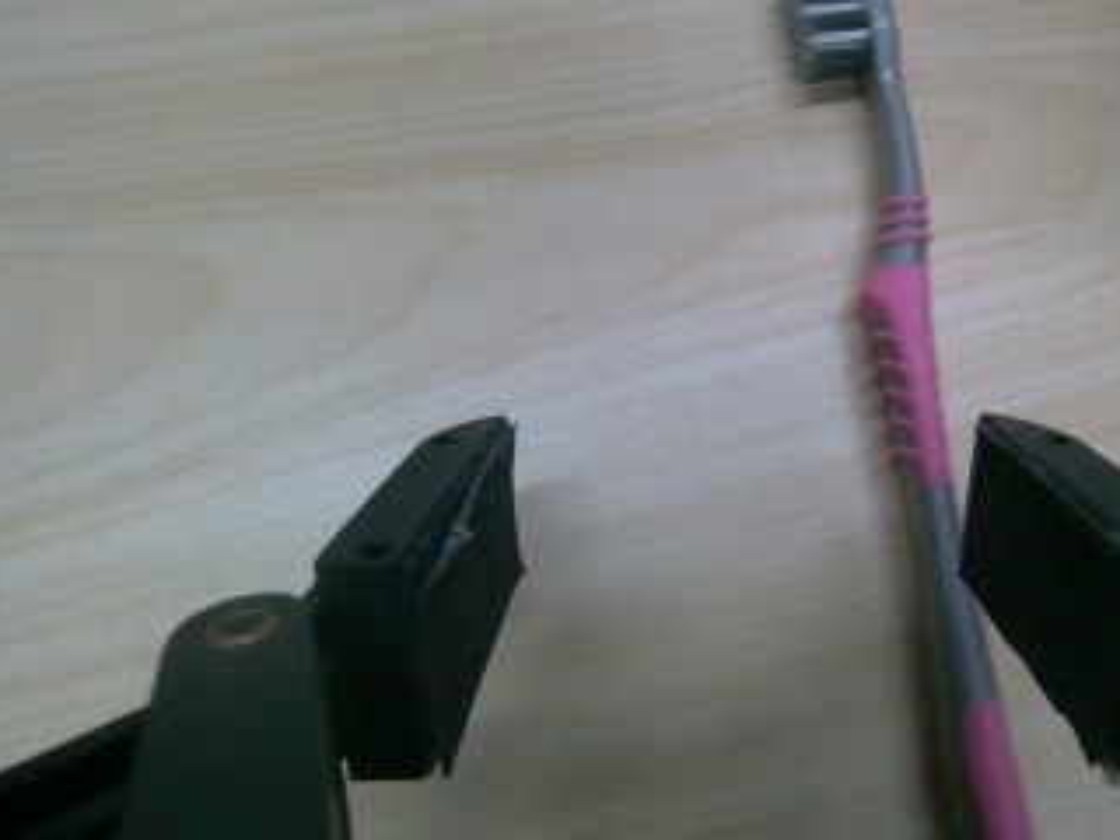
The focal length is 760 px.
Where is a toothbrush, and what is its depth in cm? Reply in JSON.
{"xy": [845, 36], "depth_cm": 13.6}
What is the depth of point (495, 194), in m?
0.134
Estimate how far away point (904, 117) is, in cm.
13.5
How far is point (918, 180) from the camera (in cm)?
13.4
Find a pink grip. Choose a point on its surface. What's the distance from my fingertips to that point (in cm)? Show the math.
Where the fingertips would meet: pixel (733, 470), depth ≈ 11.4 cm
Pink grip: pixel (897, 288), depth ≈ 12.4 cm
Ahead = object depth - fingertip depth = 12.4 - 11.4 = 1.0 cm
Right of the fingertips ≈ 2.8 cm
Down from the fingertips ≈ -2.9 cm
Straight-line distance = sqrt(ahead^2 + right^2 + down^2) = sqrt(1.0^2 + 2.8^2 + (-2.9)^2) = 4.2 cm
